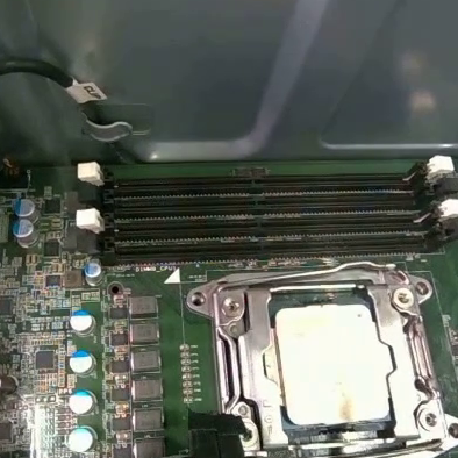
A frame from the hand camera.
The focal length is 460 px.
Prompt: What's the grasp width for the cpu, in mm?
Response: About 44 millimeters across.

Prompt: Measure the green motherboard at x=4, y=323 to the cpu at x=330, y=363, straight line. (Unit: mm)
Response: About 125 millimeters.

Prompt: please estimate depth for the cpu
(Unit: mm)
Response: It's 172 millimeters away.

